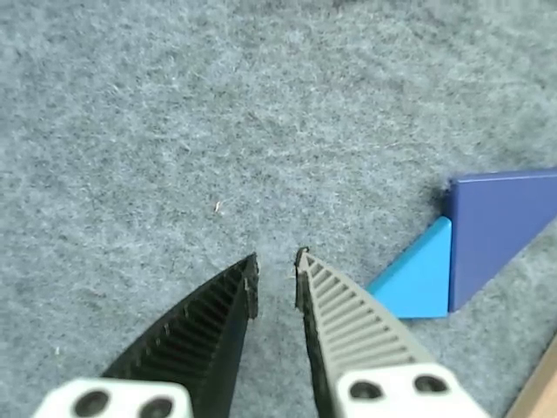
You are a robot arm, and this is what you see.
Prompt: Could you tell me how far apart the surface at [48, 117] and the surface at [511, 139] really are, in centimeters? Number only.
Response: 15.5

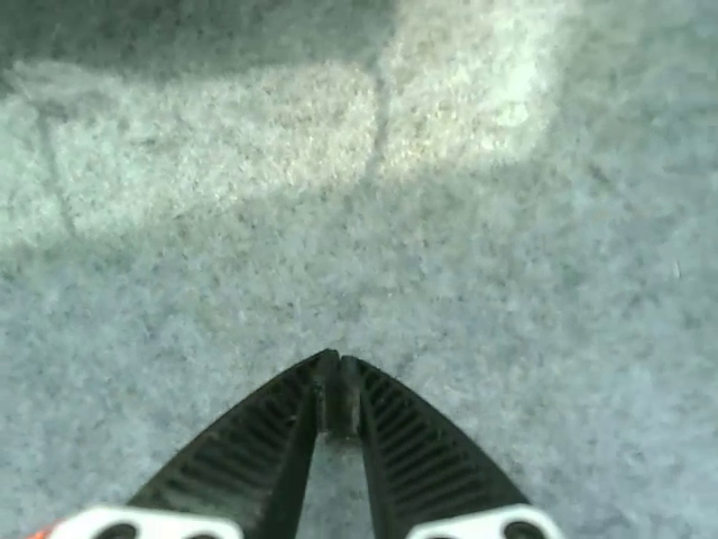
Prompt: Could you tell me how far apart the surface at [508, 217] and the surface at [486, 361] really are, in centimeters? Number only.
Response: 3.4

